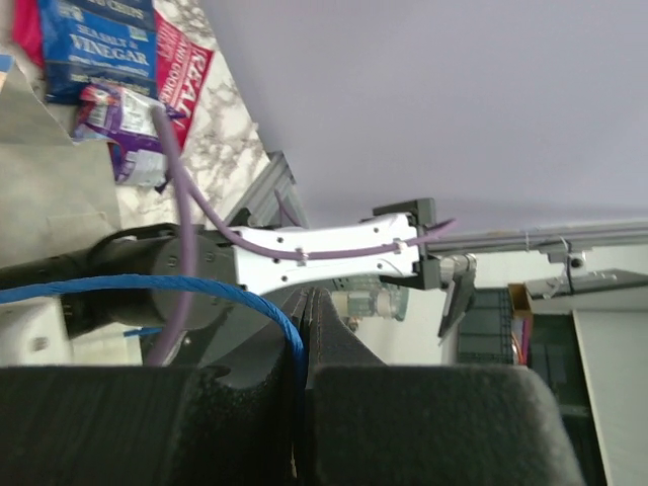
1. Say the depth of the spot at pixel (530,103).
About 69.8 centimeters.
2. How far back from the lens is the spot at pixel (620,429)?
About 231.2 centimeters.
3. Is the spot at pixel (204,75) nearer to the point the photo was taken from than the spot at pixel (591,320)?
Yep.
